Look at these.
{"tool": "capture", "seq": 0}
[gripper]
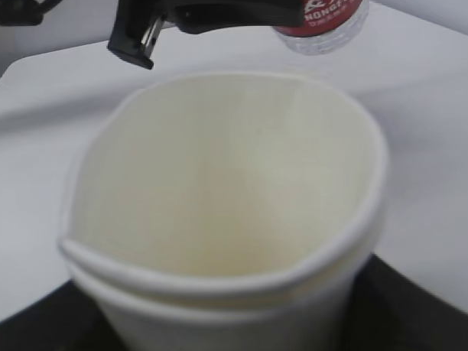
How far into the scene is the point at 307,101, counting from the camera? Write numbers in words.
one hundred three millimetres
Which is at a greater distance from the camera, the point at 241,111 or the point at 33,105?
the point at 33,105
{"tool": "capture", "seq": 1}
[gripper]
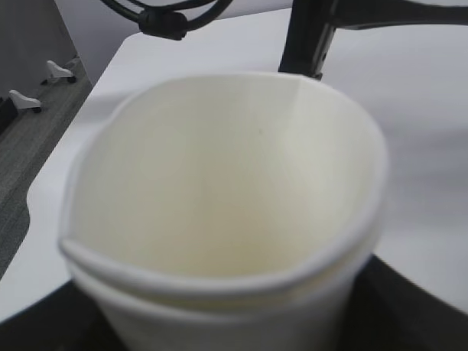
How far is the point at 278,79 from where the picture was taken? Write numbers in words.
one hundred six millimetres
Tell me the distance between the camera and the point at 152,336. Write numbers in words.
sixty-eight millimetres
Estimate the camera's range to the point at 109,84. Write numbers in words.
five hundred twelve millimetres
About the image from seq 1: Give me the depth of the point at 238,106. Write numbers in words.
one hundred ten millimetres
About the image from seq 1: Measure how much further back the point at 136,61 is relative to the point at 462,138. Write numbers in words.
two hundred fifty-five millimetres
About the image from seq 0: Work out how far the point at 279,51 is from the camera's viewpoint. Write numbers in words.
five hundred fifteen millimetres
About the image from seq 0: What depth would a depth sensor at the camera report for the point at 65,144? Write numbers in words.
three hundred eighty-three millimetres
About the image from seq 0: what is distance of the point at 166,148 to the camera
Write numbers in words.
one hundred nine millimetres
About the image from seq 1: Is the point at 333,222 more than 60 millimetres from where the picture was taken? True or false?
true
